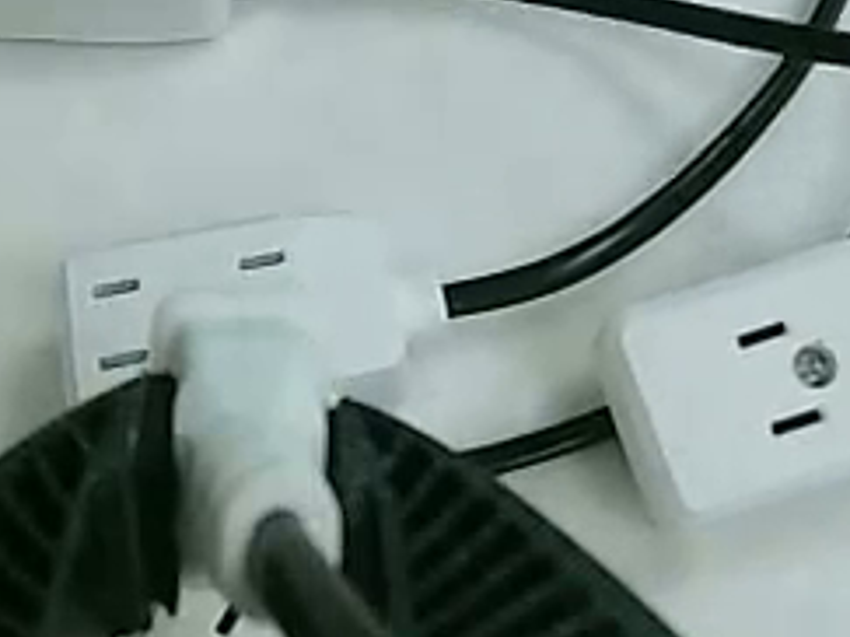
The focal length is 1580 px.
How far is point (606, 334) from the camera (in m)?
0.218
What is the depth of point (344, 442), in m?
0.126
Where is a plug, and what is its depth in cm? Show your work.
Pixel: (774, 383)
Opposite edges: (778, 265), (843, 479)
Span in the image = sqrt((843 - 778)^2 + (479 - 265)^2) = 224 px
Physical span: about 2.9 cm
Depth = focal length * physical span / span in the image = 1580 * 2.9 / 224 = 20.5 cm
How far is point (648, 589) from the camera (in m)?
0.219
